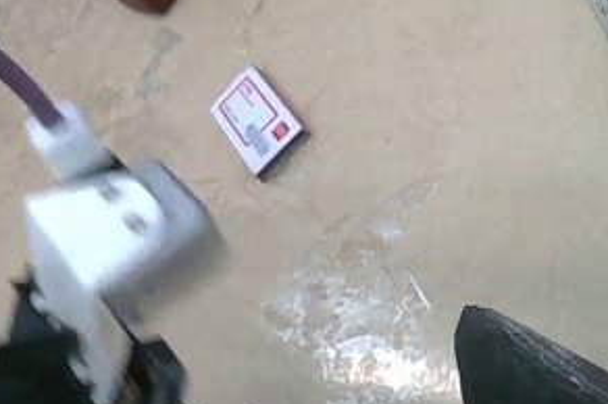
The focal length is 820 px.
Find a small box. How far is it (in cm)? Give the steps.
Position in the image: (255, 117)
Opposite edges: (230, 140), (280, 100)
Span in pixels = √((280 − 230)² + (140 − 100)²) = 64 px
Actual span ≈ 3.9 cm
Depth = focal length × actual span ÷ span in pixels = 820 × 3.9 ÷ 64 = 50.0 cm
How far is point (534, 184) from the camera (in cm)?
37.5
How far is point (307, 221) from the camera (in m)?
0.450
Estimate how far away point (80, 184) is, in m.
0.264
